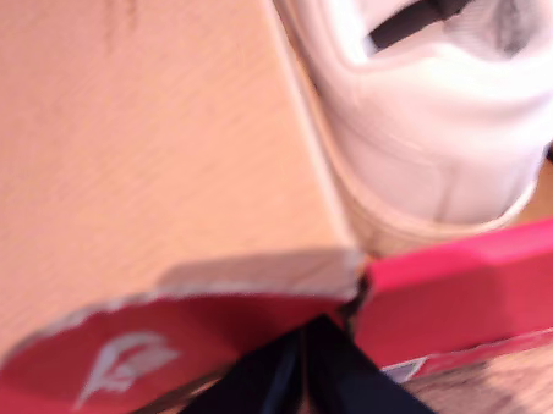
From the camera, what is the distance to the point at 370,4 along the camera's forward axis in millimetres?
198

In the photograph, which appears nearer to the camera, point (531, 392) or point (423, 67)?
point (423, 67)

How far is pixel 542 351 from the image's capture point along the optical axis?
0.200 metres

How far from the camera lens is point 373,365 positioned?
99 mm

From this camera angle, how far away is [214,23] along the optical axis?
13.3 cm

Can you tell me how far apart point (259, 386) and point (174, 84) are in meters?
0.076

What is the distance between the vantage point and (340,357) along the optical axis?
102 millimetres

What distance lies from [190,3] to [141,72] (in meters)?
0.022

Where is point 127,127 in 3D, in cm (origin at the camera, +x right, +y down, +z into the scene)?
(-3.7, -2.0, 14.0)

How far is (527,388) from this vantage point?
0.194 metres

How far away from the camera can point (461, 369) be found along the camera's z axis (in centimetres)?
19.9

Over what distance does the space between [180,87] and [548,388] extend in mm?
162

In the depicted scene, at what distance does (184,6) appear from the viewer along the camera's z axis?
14.2 cm

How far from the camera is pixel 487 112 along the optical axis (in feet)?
0.428

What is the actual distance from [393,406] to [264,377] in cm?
2.2

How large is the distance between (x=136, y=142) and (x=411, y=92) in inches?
2.69

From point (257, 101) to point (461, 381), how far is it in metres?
0.137

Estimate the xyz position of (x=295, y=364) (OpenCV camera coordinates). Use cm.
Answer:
(0.4, 3.1, 10.9)

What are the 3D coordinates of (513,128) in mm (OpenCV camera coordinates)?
(57, -19, 133)
